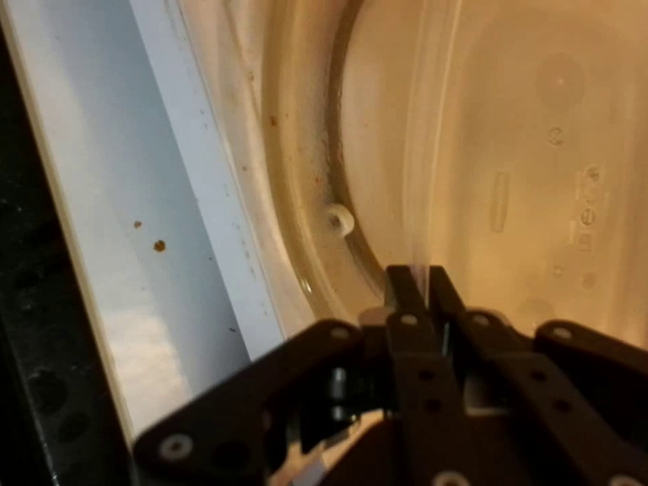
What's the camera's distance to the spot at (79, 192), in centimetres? 22.0cm
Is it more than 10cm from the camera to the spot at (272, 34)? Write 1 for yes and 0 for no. 1
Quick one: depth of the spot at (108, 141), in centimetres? 22.6cm
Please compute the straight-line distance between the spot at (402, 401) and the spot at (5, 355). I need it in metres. 0.259m
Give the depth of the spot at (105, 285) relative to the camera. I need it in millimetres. 230mm
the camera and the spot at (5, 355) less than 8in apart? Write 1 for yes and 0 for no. 0
